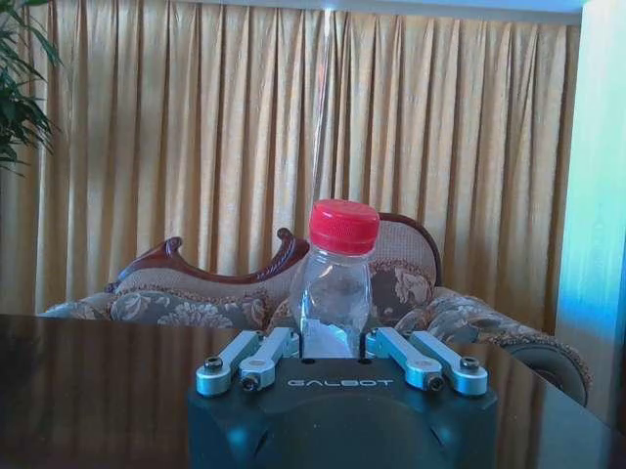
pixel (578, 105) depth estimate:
2.05 meters
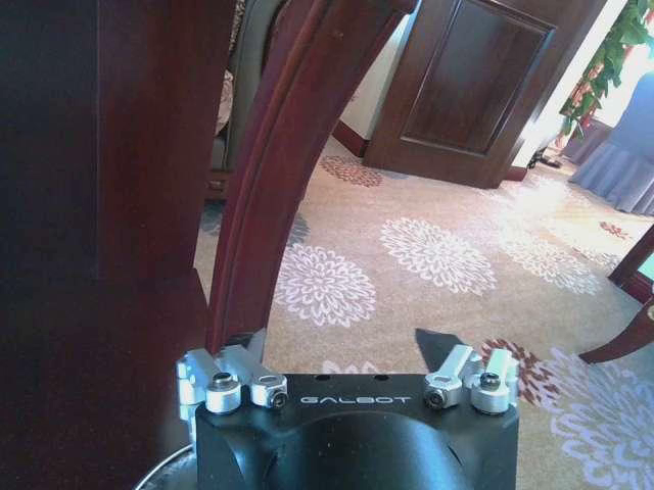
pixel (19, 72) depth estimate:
0.54 meters
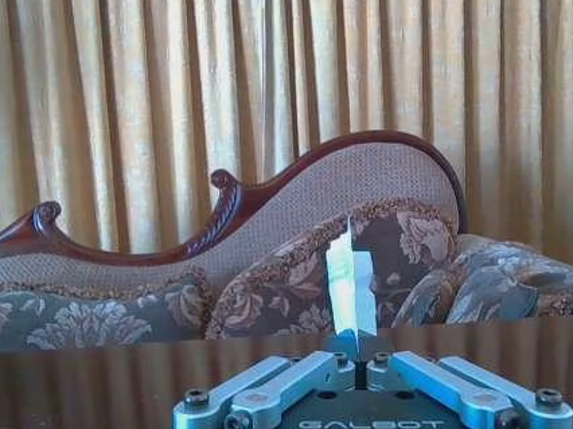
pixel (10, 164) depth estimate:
2.26 meters
